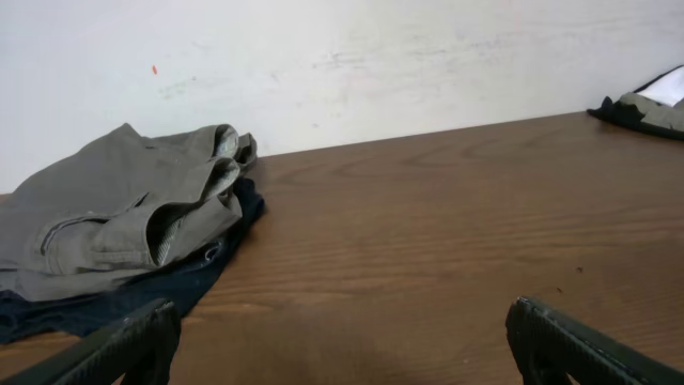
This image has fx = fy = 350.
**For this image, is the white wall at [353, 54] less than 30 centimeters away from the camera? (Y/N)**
N

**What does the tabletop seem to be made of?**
Wood or wood-look laminate.

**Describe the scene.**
A brown wooden surface sits against a white wall with a few marks on it. On the left is a heap of grey and dark navy fabric, and more dark, grey and white fabric is at the far right. Two dark gripper fingers reach in from the bottom corners.

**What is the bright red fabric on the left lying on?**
The fabric on the left is grey and dark navy, not bright red, and it lies on the brown surface.

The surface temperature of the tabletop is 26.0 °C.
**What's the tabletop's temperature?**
The tabletop's surface temperature is 26.0 °C.

